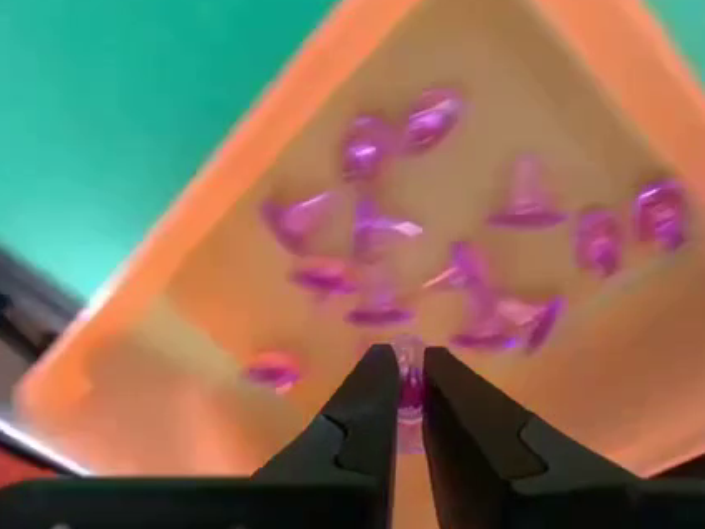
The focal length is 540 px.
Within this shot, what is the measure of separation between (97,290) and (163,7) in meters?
0.115

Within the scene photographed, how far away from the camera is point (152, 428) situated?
195 millimetres

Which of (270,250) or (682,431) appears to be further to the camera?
(270,250)

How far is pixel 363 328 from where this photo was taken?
0.674 ft

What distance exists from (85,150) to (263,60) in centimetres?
7.6

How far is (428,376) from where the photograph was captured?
8.9cm

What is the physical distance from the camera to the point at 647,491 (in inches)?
1.35

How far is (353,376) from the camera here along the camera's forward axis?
8.7 cm

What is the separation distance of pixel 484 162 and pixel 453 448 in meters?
0.115

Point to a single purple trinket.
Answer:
(408, 396)

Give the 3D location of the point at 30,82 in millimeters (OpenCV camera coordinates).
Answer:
(-111, -62, 186)

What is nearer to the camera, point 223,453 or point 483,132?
point 483,132

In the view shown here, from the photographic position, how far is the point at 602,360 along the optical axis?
0.182 metres

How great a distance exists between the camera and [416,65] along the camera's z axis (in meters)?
0.161

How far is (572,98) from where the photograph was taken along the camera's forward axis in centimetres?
15.7

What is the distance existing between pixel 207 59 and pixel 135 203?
62mm

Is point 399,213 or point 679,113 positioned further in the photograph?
point 399,213

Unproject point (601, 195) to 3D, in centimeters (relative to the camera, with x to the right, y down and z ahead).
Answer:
(7.8, -2.2, 16.8)
